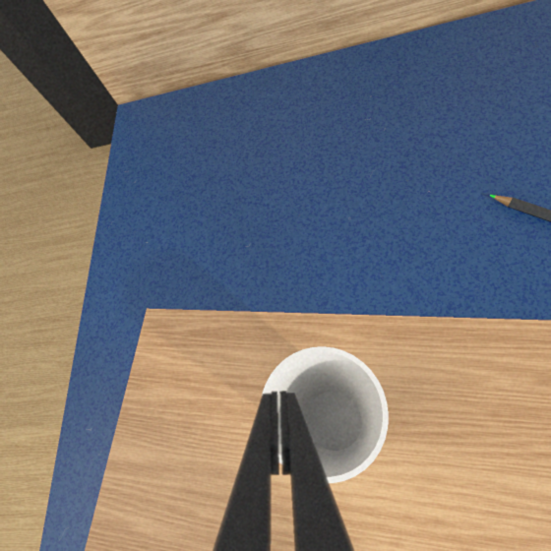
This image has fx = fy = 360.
Determine how far the end effector tips are from the cup. Measure in millimeters.
Answer:
223 millimeters
How far does the arm still need to advance before the fingertips are even with the surface at <82, 524> (millimeters)?
Answer:
174 millimeters
How much higher or lower than the tool line is the surface at <82, 524>, as seen by the wrist camera (millimeters)?
Answer:
221 millimeters down
Could you estimate how far the surface at <174, 425> is from the fingertips of the gripper (millimeters)?
Answer:
270 millimeters
Is the target, the surface at <82, 524>, left or right of where the fingers are?
Answer:
Left
Left or right: where is the surface at <128, 318> relative to the jaws?
Answer:
Left
How far ahead, along the approach direction, is the surface at <128, 318> from the gripper fingers (millimeters)?
Answer:
286 millimeters
